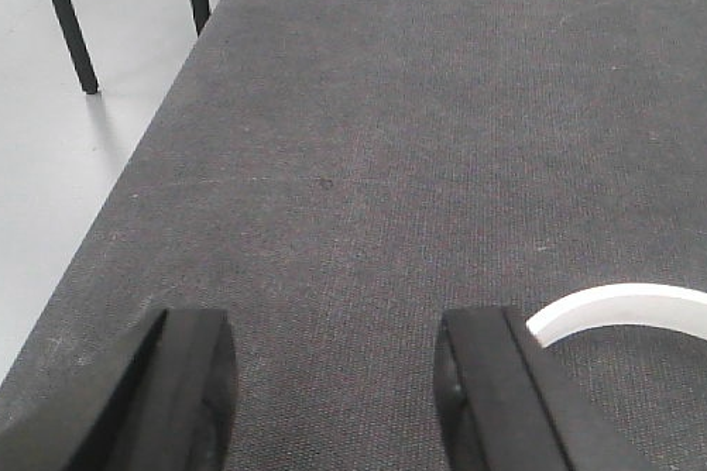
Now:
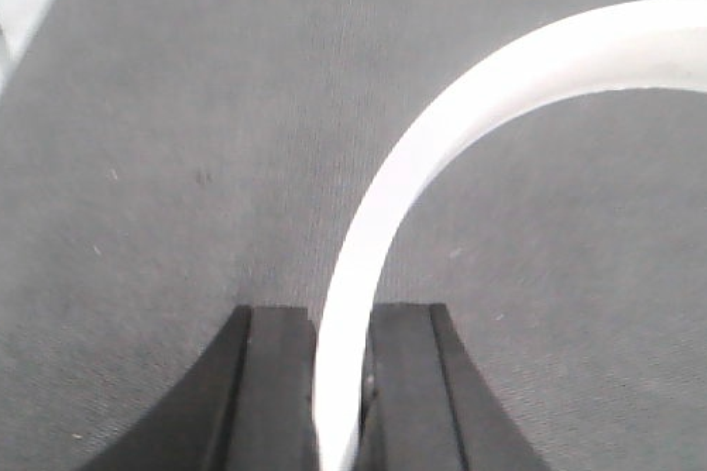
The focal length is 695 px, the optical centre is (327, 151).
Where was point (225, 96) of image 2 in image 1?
[341, 122]
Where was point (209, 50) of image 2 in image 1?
[326, 86]
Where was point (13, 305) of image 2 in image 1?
[178, 271]
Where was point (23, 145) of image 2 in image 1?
[179, 154]
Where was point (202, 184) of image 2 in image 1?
[325, 187]
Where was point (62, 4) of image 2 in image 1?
[204, 50]
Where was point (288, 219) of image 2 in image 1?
[398, 217]
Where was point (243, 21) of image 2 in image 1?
[354, 65]
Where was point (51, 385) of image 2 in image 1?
hidden
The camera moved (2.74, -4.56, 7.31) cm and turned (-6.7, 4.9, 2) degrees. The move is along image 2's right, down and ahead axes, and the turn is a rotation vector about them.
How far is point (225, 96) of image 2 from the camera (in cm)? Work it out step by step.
In image 1: (341, 122)
Lens distortion: small
Corrected for the turn = (341, 122) rotated by (6.7, -4.9, -2) degrees = (279, 40)
Disparity in y = 40 - 96 = -56 px
Pixels from centre = 40 - 151 = -111 px
Depth = (focal length * move down - pixels from centre * move ahead) / disparity = (695 * (-4.56) - (-111) * 7.31) / (-56) = (-3169.2 - (-811.41)) / (-56) = -2357.79 / (-56) = 42.1 cm
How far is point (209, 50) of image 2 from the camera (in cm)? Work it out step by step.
In image 1: (326, 86)
Lens distortion: small
Corrected for the turn = (326, 86) rotated by (6.7, -4.9, -2) degrees = (262, 3)
Disparity in x = 262 - 209 = 53 px
Pixels from centre = 262 - 327 = -65 px
Depth = (focal length * move right - pixels from centre * move ahead) / disparity = (695 * 2.74 - (-65) * 7.31) / 53 = (1904.3 - (-475.15)) / 53 = 2379.45 / 53 = 44.9 cm
